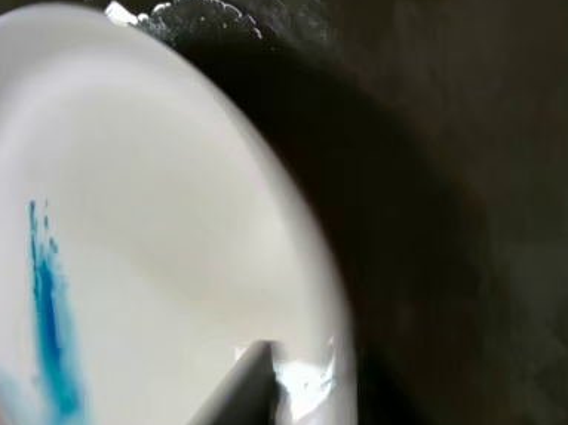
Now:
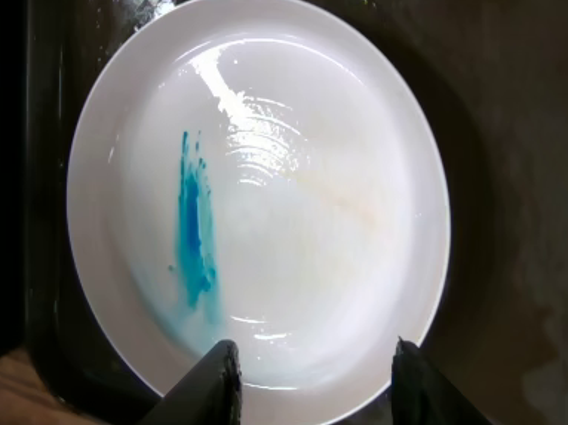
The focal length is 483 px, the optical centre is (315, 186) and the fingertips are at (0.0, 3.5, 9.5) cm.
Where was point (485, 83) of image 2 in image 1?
[412, 116]
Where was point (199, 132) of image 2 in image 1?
[47, 202]
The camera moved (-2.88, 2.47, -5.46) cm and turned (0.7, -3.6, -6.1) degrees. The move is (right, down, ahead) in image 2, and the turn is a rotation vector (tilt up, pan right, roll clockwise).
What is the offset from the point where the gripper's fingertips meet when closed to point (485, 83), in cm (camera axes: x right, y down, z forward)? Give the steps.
In image 1: (412, 116)
Lens distortion: small
Without the rotation = (412, 116) rotated by (-0.7, 3.6, 6.1) degrees = (451, 133)
Parallax in y = 133 - 83 = 50 px
Pixels from centre = 133 - 186 = -53 px
Depth = (focal length × move down - pixels from centre × move ahead) / parallax = (483 × 2.47 - (-53) × (-5.46)) / 50 = (1193.01 - 289.38) / 50 = 903.63 / 50 = 18.1 cm
Right of the camera = (x - centre x) × depth / focal length = (485 - 315) × 18.1 / 483 = 6.4 cm
Down from the camera = (y - centre y) × depth / focal length = (83 - 186) × 18.1 / 483 = -3.9 cm
From the fingertips = (right, down, depth) - fingertips = (6.4, -3.9, 18.1) - (0.0, 3.5, 9.5) = (6.4, -7.4, 8.6) cm
Between the fingers? no
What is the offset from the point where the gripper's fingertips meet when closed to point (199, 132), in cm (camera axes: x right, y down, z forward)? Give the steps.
In image 1: (47, 202)
Lens distortion: small
Without the rotation = (47, 202) rotated by (-0.7, 3.6, 6.1) degrees = (85, 181)
Parallax in x = 85 - 199 = -114 px
Pixels from centre = 85 - 315 = -230 px
Depth = (focal length × move right - pixels from centre × move ahead) / parallax = (483 × (-2.88) - (-230) × (-5.46)) / (-114) = (-1391.04 - 1255.8) / (-114) = -2646.84 / (-114) = 23.2 cm
Right of the camera = (x - centre x) × depth / focal length = (199 - 315) × 23.2 / 483 = -5.6 cm
Down from the camera = (y - centre y) × depth / focal length = (132 - 186) × 23.2 / 483 = -2.6 cm
From the fingertips = (right, down, depth) - fingertips = (-5.6, -2.6, 23.2) - (0.0, 3.5, 9.5) = (-5.6, -6.1, 13.7) cm
Between the fingers? no
